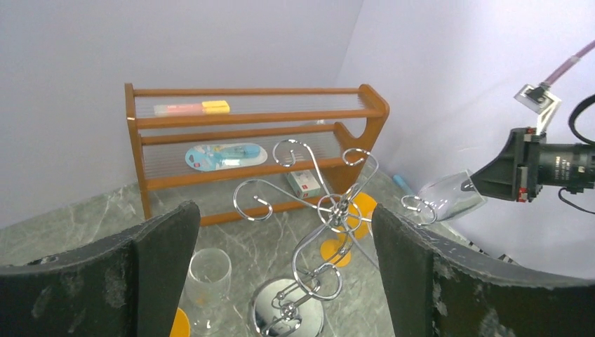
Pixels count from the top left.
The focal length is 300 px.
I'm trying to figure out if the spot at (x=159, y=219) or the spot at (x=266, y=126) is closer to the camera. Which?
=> spot at (x=159, y=219)
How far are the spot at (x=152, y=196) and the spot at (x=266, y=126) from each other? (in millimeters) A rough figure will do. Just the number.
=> 323
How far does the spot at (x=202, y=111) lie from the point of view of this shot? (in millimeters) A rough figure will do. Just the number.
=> 488
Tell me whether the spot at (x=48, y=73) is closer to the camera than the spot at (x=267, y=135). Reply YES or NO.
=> YES.
